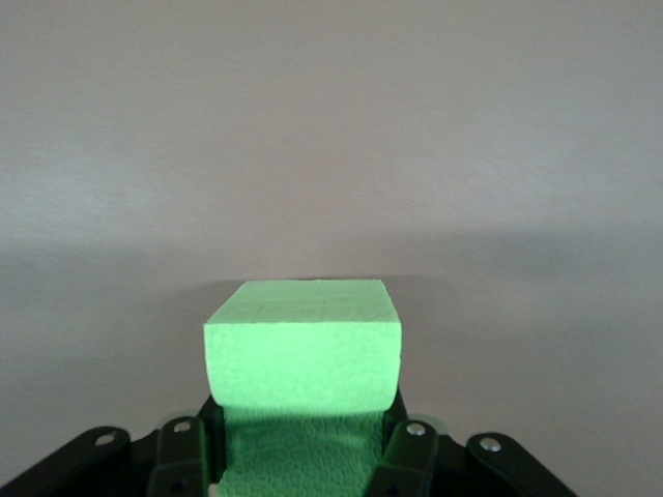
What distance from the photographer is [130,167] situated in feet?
0.685

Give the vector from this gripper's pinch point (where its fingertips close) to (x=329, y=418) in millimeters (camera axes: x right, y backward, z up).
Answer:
(9, 40, 11)

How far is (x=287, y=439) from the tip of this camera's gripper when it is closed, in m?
0.041

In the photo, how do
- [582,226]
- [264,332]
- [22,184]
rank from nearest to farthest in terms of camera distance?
[264,332] < [22,184] < [582,226]

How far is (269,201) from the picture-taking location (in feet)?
0.706

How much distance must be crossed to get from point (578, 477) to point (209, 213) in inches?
10.39

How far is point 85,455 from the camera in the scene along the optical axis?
0.100 metres

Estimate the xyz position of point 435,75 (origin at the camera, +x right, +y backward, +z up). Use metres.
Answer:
(0.055, -0.217, 0.097)

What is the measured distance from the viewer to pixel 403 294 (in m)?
0.223

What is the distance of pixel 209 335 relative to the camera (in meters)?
0.122

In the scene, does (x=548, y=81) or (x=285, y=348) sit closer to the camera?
(x=285, y=348)

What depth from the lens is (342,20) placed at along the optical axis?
0.211 meters

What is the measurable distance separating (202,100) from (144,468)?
17.3 cm

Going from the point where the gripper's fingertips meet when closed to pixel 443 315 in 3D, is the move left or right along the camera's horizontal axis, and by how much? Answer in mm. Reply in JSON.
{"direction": "right", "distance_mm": 72}

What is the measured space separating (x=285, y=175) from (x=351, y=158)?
1.45 inches

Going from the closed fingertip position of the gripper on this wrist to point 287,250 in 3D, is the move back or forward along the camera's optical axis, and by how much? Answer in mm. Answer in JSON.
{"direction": "forward", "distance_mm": 53}

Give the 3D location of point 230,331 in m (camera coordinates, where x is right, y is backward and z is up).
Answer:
(-0.032, -0.122, -0.024)

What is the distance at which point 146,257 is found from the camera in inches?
8.36

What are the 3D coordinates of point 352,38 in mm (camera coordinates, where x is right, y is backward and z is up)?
(10, -212, 114)

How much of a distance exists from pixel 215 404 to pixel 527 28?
0.795 feet

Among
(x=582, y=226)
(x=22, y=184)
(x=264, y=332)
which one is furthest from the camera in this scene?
(x=582, y=226)

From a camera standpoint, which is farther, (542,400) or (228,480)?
(542,400)

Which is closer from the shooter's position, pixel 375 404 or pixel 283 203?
pixel 375 404

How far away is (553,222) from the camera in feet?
0.745

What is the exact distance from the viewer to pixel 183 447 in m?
0.103

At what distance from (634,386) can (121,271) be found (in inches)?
11.83

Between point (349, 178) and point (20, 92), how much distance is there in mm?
173
